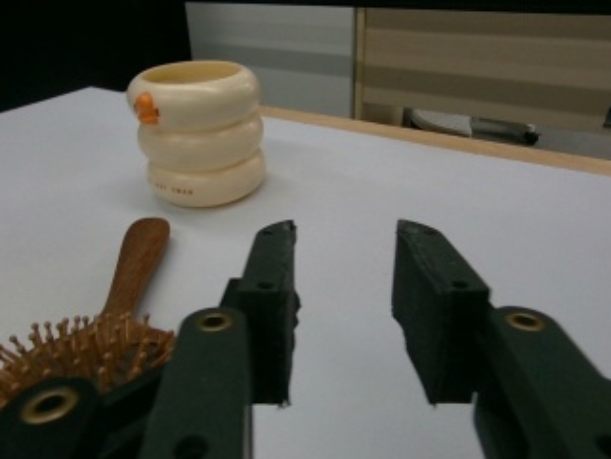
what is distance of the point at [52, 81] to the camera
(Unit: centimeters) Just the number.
107.7
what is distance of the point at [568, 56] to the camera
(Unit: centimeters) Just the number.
116.8
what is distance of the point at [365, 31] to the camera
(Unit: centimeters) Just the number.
142.5
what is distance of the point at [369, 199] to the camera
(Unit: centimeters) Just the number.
35.0
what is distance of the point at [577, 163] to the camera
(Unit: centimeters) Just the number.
43.9
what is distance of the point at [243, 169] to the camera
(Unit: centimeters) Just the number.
34.3
